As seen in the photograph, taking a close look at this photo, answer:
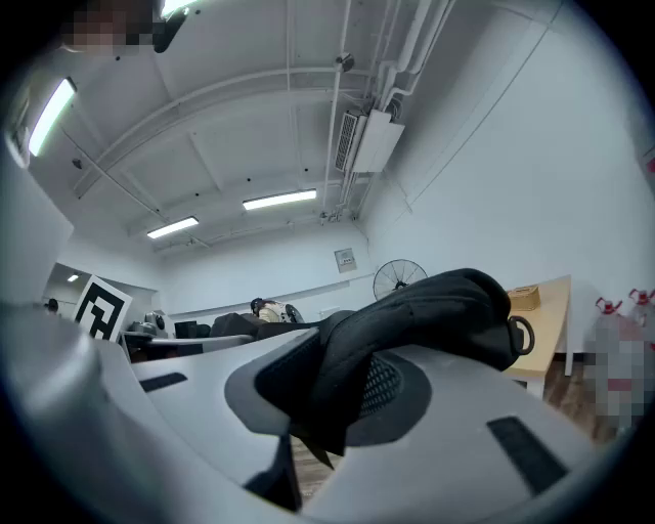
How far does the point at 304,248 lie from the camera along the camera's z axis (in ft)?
12.81

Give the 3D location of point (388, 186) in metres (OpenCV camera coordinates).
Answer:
(1.076, -1.280, 2.543)

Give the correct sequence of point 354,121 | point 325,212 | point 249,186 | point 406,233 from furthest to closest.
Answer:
point 325,212
point 249,186
point 406,233
point 354,121

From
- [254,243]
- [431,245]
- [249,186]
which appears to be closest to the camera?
[431,245]

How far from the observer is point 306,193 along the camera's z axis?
2498 millimetres

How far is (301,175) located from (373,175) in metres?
1.42

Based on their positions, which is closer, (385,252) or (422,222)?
(422,222)

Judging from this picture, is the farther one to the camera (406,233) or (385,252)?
(385,252)

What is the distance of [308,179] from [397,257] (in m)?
2.30

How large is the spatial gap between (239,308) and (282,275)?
1368 millimetres

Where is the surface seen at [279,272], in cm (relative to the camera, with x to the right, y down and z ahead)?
(-119.9, 36.8, 370.2)

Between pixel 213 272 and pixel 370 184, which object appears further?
pixel 213 272

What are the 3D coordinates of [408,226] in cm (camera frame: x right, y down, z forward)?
(129.5, -50.3, 231.1)

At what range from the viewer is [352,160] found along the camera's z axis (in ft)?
6.93

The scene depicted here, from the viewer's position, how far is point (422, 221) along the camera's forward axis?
199.4cm

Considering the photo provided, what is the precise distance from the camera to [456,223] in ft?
4.75

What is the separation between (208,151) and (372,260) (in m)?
4.09

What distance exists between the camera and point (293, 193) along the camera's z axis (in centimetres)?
242.0

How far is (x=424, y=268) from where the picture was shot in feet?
7.03

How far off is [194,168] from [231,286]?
2.75m

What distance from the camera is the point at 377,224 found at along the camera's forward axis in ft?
10.81

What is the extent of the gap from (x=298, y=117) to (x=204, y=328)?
3.25 meters

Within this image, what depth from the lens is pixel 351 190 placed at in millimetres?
3119
